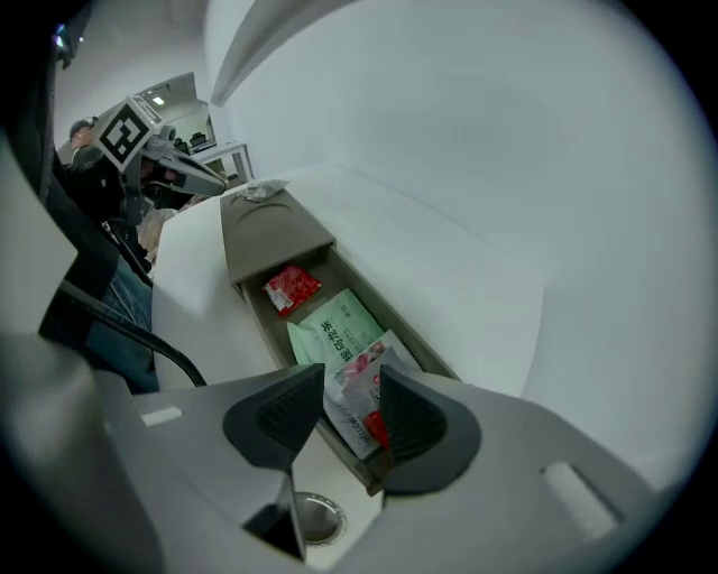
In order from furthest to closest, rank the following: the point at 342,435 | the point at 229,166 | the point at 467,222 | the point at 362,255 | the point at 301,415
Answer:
1. the point at 229,166
2. the point at 467,222
3. the point at 362,255
4. the point at 342,435
5. the point at 301,415

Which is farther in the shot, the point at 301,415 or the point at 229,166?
the point at 229,166

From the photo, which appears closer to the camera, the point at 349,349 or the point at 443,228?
the point at 349,349

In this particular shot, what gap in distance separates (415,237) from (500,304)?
0.19m

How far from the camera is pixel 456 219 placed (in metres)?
0.35

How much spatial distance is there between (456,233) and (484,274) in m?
0.11

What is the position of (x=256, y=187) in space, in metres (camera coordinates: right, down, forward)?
(-0.160, -0.153, 0.227)

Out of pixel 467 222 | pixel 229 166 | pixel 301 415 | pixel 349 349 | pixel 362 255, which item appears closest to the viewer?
pixel 301 415

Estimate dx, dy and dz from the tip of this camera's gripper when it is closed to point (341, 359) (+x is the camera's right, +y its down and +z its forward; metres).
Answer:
(-0.008, 0.021, 0.050)

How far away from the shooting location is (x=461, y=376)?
0.527 feet

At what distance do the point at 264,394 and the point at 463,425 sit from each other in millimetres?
79

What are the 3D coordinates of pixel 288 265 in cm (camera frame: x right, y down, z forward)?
(-8.3, -2.2, 19.9)

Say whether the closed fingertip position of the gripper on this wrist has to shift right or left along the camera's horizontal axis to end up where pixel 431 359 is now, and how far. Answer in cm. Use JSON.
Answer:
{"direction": "right", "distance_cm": 7.2}

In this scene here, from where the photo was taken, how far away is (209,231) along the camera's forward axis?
291mm

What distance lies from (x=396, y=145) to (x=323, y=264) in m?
0.38

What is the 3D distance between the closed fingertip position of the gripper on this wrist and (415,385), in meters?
0.05

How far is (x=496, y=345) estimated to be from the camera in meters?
0.18

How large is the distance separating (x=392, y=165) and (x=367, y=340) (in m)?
0.45

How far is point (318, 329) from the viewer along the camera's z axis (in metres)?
0.17

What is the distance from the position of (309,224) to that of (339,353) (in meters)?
0.15

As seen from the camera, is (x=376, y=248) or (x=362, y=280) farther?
(x=376, y=248)

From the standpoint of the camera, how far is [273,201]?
0.23 meters

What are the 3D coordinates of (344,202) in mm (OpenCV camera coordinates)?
(-27, -188, 370)

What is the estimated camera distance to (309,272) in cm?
21.3

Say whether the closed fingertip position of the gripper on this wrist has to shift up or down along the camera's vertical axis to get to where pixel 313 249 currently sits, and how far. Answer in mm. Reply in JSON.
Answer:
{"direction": "up", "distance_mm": 89}

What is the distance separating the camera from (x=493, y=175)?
0.24m

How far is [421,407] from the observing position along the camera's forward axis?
63 millimetres
